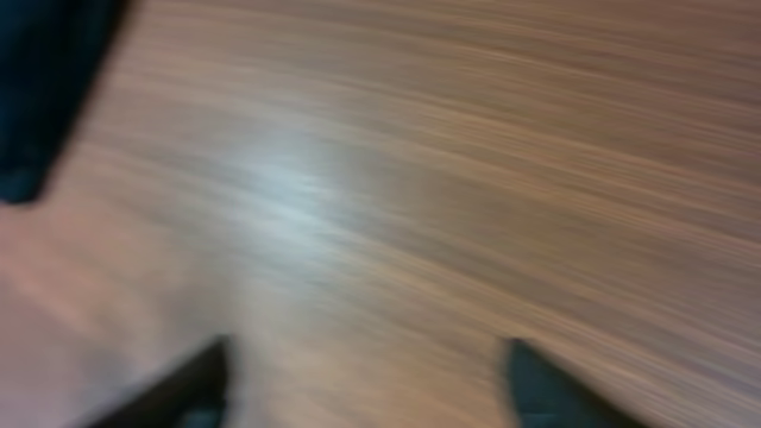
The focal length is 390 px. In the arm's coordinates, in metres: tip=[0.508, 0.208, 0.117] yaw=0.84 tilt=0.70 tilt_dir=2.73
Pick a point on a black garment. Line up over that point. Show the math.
Black garment: pixel (56, 31)
Spot straight below the gripper: (435, 325)
Offset right in the picture: about -0.309 m
Offset up in the picture: about 0.232 m
Picture right, in the arm's axes = (cos(yaw), sin(yaw)) = (cos(0.84), sin(0.84)) = (0.667, 0.745)
Picture up, in the arm's axes = (-sin(yaw), cos(yaw)) = (-0.745, 0.667)
Move = offset right * picture right + offset up * picture up = -0.309 * (0.667, 0.745) + 0.232 * (-0.745, 0.667) = (-0.379, -0.075) m
New position = tip + move = (0.508, 0.208) + (-0.379, -0.075) = (0.129, 0.133) m
Distance to move = sqrt((-0.379)^2 + (-0.075)^2) = 0.386 m
Lined up already (within 0.02 m)? 0.386 >= 0.02, so no
